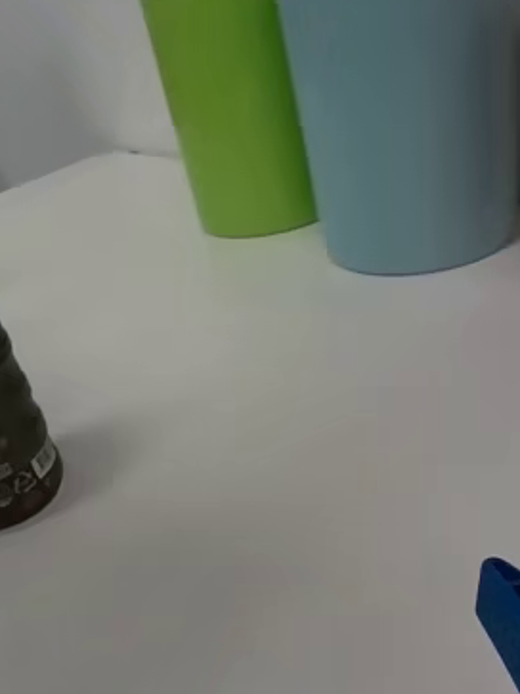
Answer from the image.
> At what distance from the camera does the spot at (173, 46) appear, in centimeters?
63.0 cm
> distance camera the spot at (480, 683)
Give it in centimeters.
26.2 cm
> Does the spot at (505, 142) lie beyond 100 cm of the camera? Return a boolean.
false
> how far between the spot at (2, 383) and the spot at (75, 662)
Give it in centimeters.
13.9 cm
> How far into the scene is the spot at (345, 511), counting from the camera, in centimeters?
35.2 cm
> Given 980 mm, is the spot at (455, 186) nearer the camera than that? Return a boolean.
true
